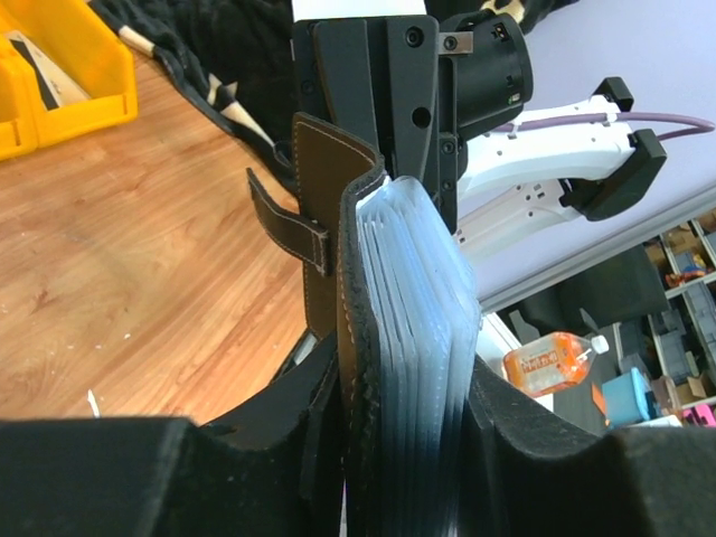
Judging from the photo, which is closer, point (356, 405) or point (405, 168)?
point (356, 405)

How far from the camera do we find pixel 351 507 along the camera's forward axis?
0.094m

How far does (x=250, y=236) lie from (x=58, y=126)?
0.230 m

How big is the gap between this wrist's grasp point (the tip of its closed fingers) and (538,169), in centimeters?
30.4

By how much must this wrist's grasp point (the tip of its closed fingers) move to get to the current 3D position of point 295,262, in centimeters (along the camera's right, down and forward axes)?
(-9.6, -2.8, 51.8)

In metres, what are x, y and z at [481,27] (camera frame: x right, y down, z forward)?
(0.072, -0.139, 0.273)

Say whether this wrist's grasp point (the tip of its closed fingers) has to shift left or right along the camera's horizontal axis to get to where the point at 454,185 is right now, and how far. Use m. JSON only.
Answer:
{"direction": "right", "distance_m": 0.033}

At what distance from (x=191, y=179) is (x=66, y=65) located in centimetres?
16.4

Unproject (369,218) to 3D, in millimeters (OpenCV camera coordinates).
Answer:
(3, -10, 102)

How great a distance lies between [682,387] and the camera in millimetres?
4223

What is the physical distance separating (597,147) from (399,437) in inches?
15.43

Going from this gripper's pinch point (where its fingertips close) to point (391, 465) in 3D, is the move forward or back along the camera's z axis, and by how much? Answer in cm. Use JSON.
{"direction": "back", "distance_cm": 6.5}

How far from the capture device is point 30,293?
421 mm

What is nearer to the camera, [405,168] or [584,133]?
[405,168]

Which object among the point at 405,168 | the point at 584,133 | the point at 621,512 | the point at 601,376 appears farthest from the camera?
the point at 601,376

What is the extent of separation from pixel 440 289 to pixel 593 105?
0.403 m

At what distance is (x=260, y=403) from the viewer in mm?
89

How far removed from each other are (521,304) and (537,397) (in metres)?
1.547

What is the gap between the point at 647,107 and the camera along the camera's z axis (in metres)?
0.715

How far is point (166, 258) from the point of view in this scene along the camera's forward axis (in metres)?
0.526

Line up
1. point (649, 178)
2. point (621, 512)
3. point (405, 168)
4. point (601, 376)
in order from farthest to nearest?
1. point (601, 376)
2. point (649, 178)
3. point (405, 168)
4. point (621, 512)

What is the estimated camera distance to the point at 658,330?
15.494 ft

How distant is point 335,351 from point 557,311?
2641 mm

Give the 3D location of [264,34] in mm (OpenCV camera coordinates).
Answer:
(-117, -297, 625)

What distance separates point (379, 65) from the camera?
194 millimetres

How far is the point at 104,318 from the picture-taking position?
0.453 metres

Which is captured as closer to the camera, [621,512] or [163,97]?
[621,512]
